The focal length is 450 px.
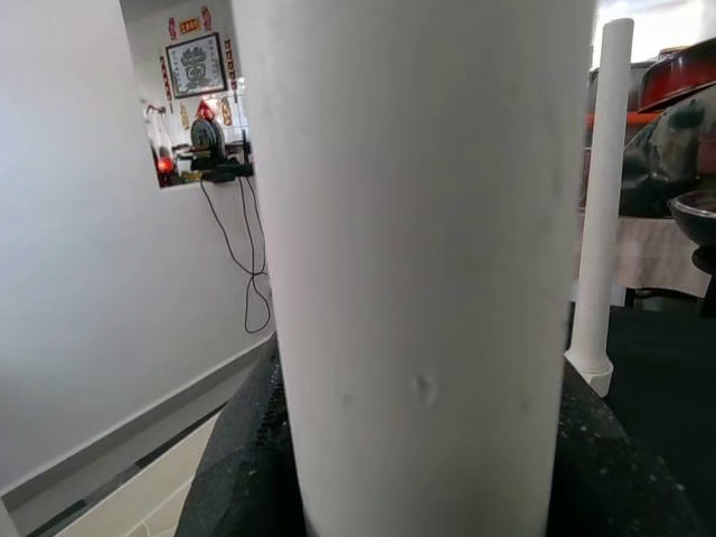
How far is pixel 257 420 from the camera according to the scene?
0.225 ft

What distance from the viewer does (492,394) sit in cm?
6.2

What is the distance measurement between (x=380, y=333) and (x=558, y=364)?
0.03 m

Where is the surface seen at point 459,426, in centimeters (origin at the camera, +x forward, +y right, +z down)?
(6.3, 1.4, 2.3)

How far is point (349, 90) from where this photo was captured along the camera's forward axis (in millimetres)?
51

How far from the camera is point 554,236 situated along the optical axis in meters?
0.06

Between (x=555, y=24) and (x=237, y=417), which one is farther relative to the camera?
(x=237, y=417)

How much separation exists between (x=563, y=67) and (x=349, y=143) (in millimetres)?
26

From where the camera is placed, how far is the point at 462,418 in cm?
6.3

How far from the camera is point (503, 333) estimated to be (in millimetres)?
60

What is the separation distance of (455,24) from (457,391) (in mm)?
45

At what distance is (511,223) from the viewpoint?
5.5cm

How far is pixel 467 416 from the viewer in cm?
6.3

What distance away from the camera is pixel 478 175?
0.05 meters

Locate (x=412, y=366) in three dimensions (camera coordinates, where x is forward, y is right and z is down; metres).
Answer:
(0.060, 0.007, 0.013)

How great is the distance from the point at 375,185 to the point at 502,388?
0.108ft

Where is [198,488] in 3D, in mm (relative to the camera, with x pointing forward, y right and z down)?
(64, -23, 32)

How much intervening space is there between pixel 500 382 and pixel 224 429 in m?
0.04

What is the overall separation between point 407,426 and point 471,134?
39mm
